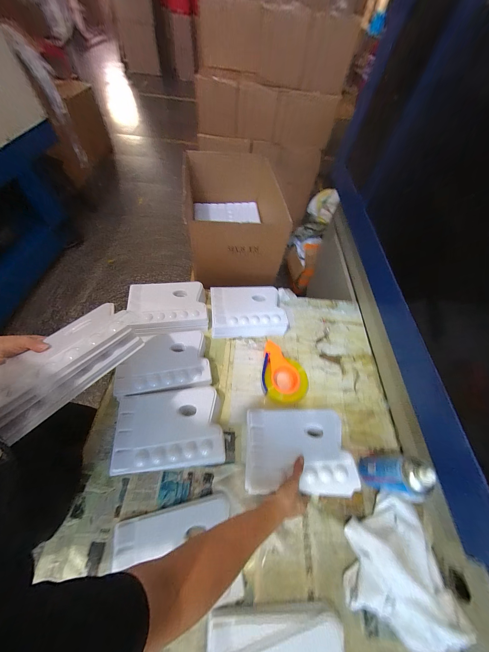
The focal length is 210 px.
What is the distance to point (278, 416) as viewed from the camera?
528 mm

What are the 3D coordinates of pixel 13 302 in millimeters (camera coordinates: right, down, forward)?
(-1584, -163, 1468)

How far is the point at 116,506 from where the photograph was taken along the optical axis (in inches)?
18.25

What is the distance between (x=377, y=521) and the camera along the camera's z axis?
0.46m

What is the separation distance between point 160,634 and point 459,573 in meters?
0.55

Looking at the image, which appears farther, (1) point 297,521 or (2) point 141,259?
(2) point 141,259

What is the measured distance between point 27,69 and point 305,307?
2433mm

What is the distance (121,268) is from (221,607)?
1875mm

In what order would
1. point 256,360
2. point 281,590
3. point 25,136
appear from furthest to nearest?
point 25,136 → point 256,360 → point 281,590

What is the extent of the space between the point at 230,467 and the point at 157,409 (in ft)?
0.74

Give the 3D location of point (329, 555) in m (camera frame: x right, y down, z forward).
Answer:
(0.179, 0.480, 0.449)

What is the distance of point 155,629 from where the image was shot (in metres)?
0.22

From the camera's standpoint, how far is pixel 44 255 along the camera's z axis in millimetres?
1640

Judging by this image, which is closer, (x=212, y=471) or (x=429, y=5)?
(x=212, y=471)

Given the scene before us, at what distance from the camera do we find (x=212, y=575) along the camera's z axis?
279 mm

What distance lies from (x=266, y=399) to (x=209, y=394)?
0.16 meters

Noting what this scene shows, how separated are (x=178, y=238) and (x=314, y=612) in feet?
7.04

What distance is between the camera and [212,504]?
0.47 meters

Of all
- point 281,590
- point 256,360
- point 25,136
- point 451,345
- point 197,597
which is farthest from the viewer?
point 25,136

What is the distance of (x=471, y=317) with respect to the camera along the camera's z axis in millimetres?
768

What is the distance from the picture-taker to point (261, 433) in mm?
503

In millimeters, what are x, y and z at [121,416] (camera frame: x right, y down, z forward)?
(-291, 214, 507)

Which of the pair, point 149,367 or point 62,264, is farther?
point 62,264
